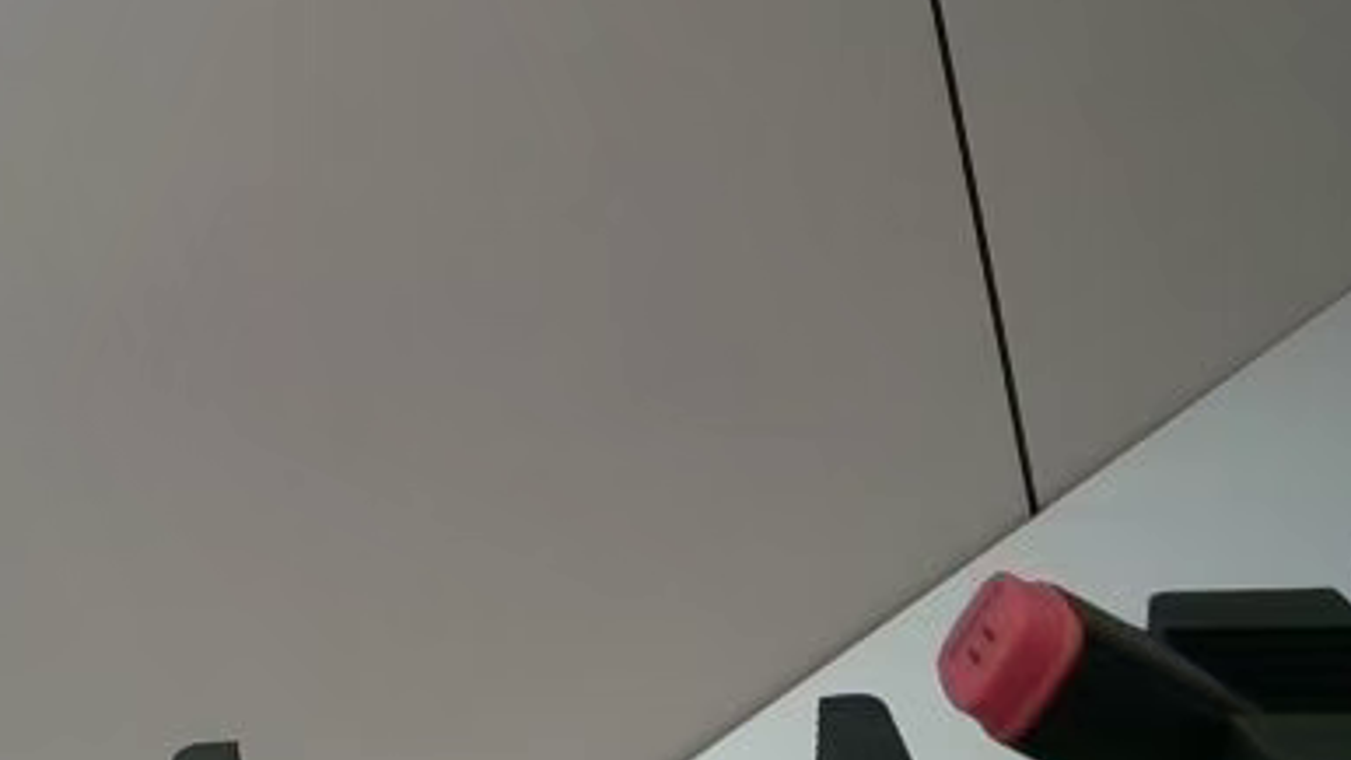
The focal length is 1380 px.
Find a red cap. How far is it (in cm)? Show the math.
Pixel: (1013, 646)
Edge pixels: (967, 713), (1056, 587)
Size in the image = sqrt((1056 - 967)^2 + (713 - 587)^2) = 154 px
Real size ≈ 1.6 cm
Depth = focal length * real size / size in the image = 1380 * 1.6 / 154 = 14.3 cm
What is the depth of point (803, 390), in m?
0.450
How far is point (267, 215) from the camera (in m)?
0.351
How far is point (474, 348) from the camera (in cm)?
38.6
